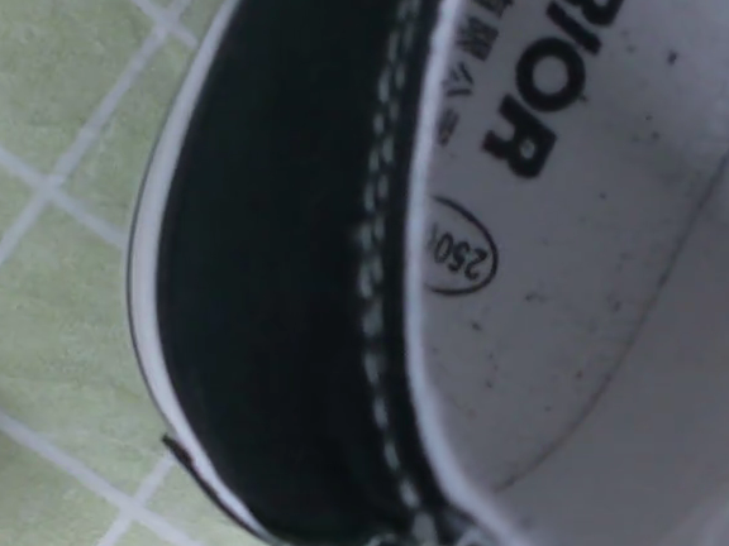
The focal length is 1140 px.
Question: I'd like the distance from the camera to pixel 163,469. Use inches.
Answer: The camera is 8.6 in from pixel 163,469.

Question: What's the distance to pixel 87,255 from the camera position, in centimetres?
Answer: I'd estimate 21.3 cm.

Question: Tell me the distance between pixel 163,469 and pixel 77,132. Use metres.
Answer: I get 0.067 m.

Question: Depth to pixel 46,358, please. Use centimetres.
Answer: It's 21.1 cm away.

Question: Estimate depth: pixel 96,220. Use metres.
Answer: Roughly 0.214 m from the viewpoint.

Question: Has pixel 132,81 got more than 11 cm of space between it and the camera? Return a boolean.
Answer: true

